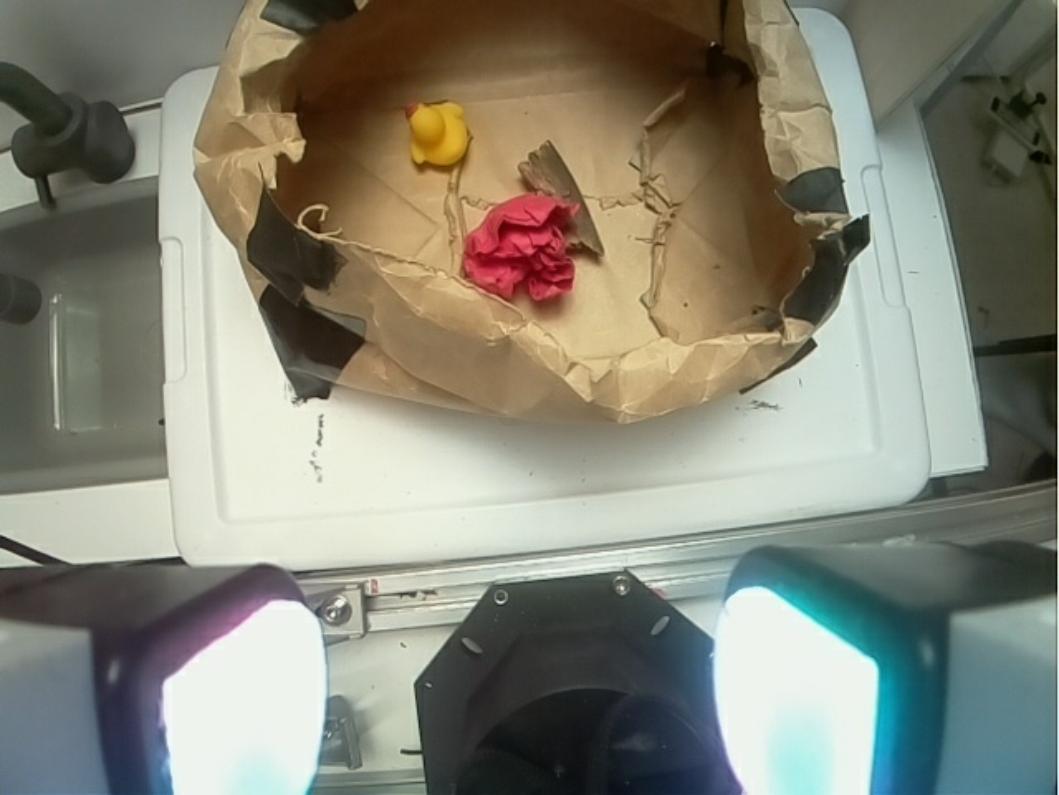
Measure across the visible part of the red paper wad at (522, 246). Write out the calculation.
True size ≈ 5.1 cm
Edges: (466, 240), (570, 252)
Size in the image = sqrt((570 - 466)^2 + (252 - 240)^2) = 105 px
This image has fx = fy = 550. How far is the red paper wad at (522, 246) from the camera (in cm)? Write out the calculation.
Depth = focal length * true size / size in the image = 550 * 5.1 / 105 = 26.7 cm
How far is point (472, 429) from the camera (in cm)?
29.3
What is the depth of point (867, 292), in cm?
29.2
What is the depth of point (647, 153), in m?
0.297
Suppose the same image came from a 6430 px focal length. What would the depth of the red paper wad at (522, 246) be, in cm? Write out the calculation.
Depth = focal length * true size / size in the image = 6430 * 5.1 / 105 = 312.3 cm
